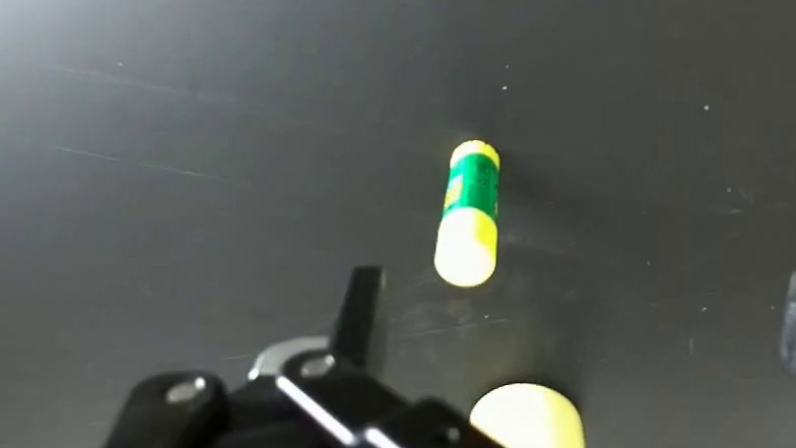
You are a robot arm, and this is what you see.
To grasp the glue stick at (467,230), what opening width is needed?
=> 2.8 centimeters.
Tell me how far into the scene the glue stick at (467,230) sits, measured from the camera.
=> 38.2 centimeters.
